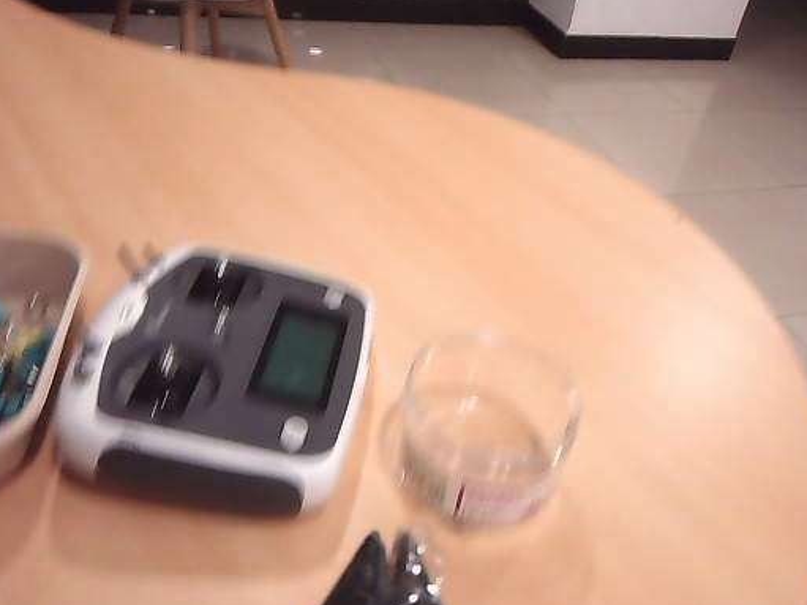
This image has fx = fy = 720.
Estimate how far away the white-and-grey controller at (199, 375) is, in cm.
37.3
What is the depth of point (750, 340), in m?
0.559
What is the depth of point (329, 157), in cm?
69.5
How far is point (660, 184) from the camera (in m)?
2.310
